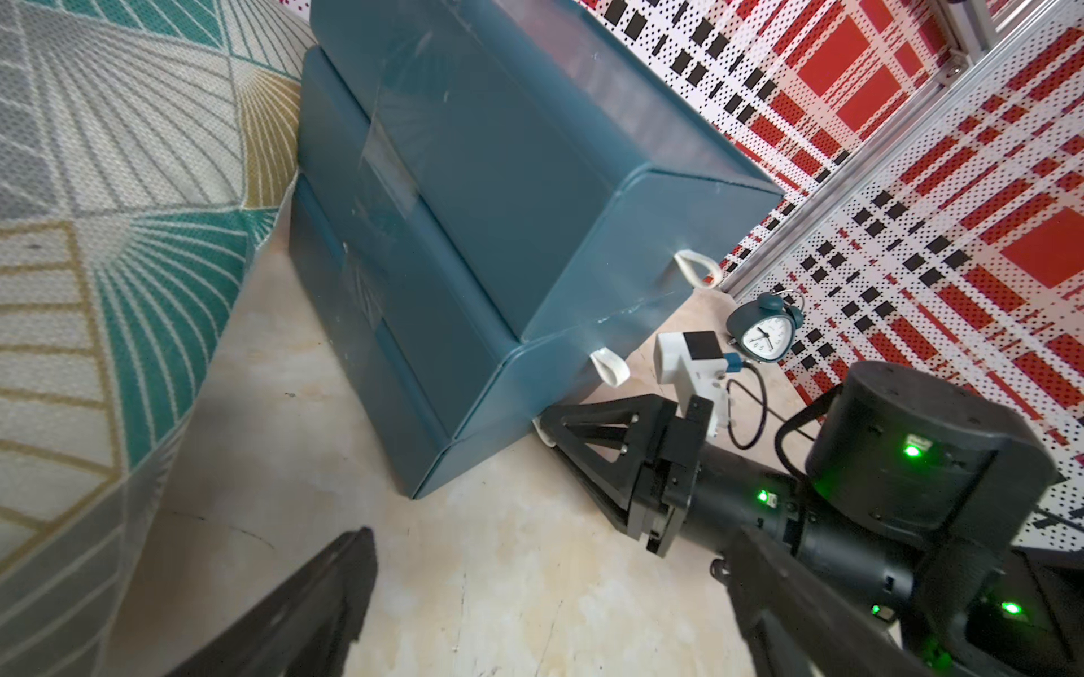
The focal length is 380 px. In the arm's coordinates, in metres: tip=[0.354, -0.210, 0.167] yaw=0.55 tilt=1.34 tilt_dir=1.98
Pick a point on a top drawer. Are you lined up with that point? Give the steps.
Top drawer: at (573, 175)
Where the gripper would land, going straight down: (392, 663)
Error right in the image ≈ -0.022 m (measured in the arm's xy plane; from this camera angle, the point appears right of the landing spot)
Error up in the image ≈ 0.072 m
Image right, in the arm's axes = (cos(yaw), sin(yaw)) = (cos(0.55), sin(0.55)) = (0.853, 0.523)
Image up, in the arm's axes = (-sin(yaw), cos(yaw)) = (-0.523, 0.853)
Move = error right × image right + error up × image up = -0.022 × (0.853, 0.523) + 0.072 × (-0.523, 0.853) = (-0.056, 0.050) m
New position = tip + move = (0.354, -0.210) + (-0.056, 0.050) = (0.298, -0.160) m
Distance to move = √((-0.056)² + 0.050²) = 0.075 m
Lined up (within 0.02 m)? 0.075 ≥ 0.02, so no
